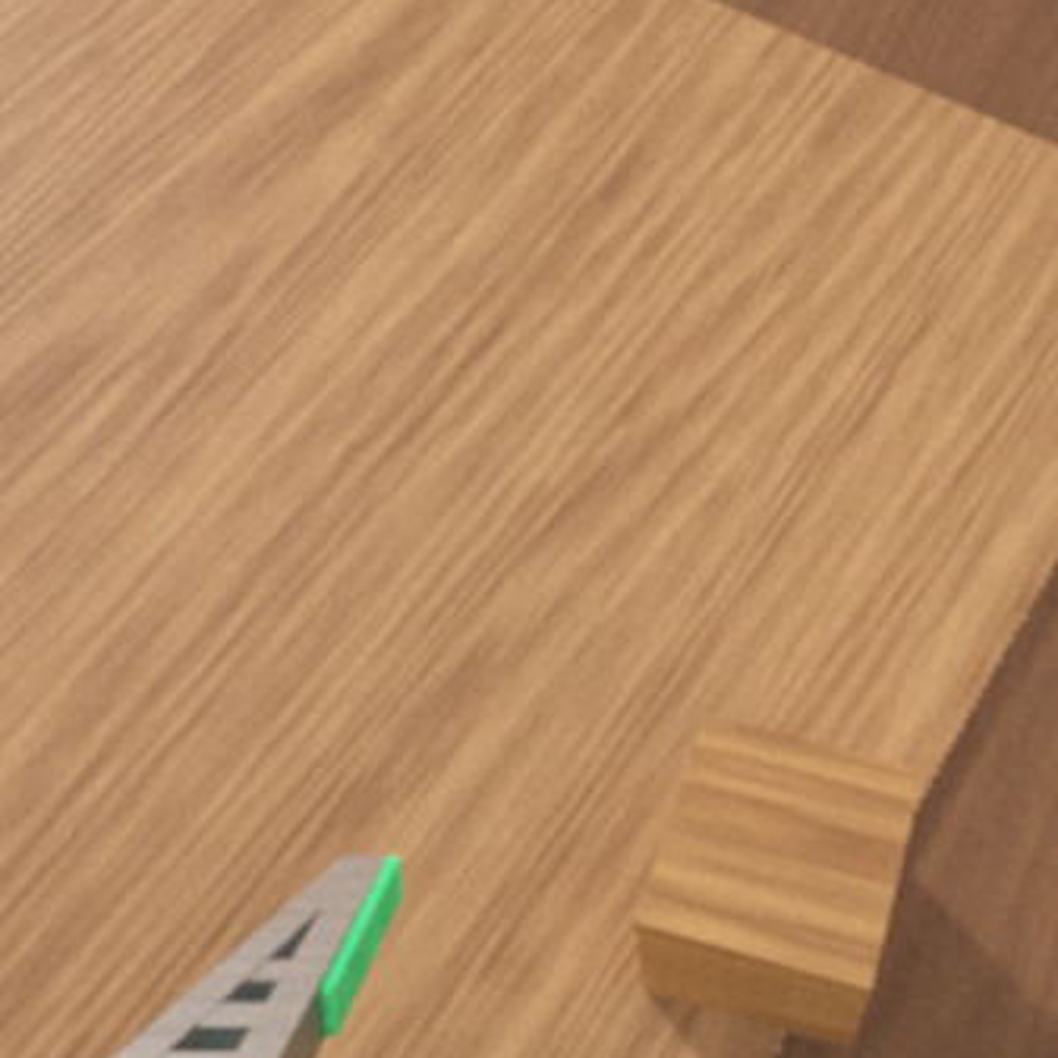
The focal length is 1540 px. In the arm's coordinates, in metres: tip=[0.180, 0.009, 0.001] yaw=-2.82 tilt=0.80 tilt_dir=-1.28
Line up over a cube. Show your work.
Cube: at (776, 880)
Going straight down, the gripper lands at: (738, 1022)
Error right in the image ~ 0.004 m
Error up in the image ~ 0.009 m
Image right, in the arm's axes = (cos(yaw), sin(yaw)) = (cos(-2.82), sin(-2.82)) = (-0.949, -0.316)
Image up, in the arm's axes = (-sin(yaw), cos(yaw)) = (0.316, -0.949)
Move = error right * image right + error up * image up = 0.004 * (-0.949, -0.316) + 0.009 * (0.316, -0.949) = (-0.001, -0.010) m
Target = tip + move = (0.180, 0.009) + (-0.001, -0.010) = (0.179, -0.001) m
Distance to move = sqrt((-0.001)**2 + (-0.010)**2) = 0.010 m
Lined up before moving (within 0.02 m)? 0.010 < 0.02, so yes
